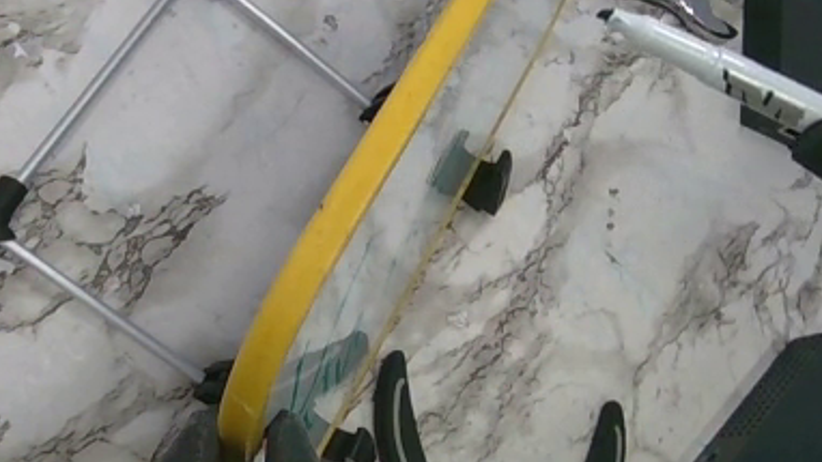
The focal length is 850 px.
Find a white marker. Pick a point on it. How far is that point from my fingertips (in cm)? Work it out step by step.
Where the fingertips would meet: at (248, 433), depth: about 14.9 cm
White marker: at (769, 91), depth: about 21.4 cm
Ahead = object depth - fingertip depth = 21.4 - 14.9 = 6.5 cm
Right of the fingertips: about 13.0 cm
Down from the fingertips: about -7.9 cm
Distance = sqrt(ahead^2 + right^2 + down^2) = sqrt(6.5^2 + 13.0^2 + (-7.9)^2) = 16.5 cm
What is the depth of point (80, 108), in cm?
32.4
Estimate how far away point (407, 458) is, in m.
0.338
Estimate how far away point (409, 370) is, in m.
0.356
